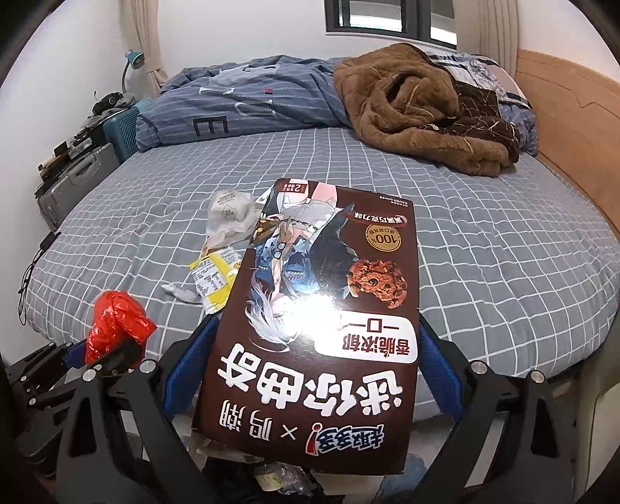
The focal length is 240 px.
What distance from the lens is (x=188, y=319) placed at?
255mm

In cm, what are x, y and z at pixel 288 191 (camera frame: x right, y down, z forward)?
(-1.7, -3.8, 14.4)

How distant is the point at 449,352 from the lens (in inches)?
3.14

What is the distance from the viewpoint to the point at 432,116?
61.0cm

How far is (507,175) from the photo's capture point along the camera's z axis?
1.811 ft

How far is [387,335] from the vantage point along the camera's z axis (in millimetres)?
98

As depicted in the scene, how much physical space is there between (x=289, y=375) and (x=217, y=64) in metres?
1.440

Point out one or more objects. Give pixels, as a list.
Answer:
- window (387, 19)

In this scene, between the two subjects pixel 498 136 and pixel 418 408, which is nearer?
pixel 418 408

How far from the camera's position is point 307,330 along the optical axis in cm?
10.0

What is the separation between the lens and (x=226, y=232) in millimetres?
361

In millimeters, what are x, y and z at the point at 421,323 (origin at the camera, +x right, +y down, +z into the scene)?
(50, 33, 102)

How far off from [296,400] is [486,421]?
0.070 metres

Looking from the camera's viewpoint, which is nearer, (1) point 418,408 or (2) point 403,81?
(1) point 418,408

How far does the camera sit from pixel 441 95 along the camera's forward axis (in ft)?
1.894

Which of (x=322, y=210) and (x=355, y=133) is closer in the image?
(x=322, y=210)

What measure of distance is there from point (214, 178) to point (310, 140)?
0.358 metres

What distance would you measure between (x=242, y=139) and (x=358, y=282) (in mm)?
856
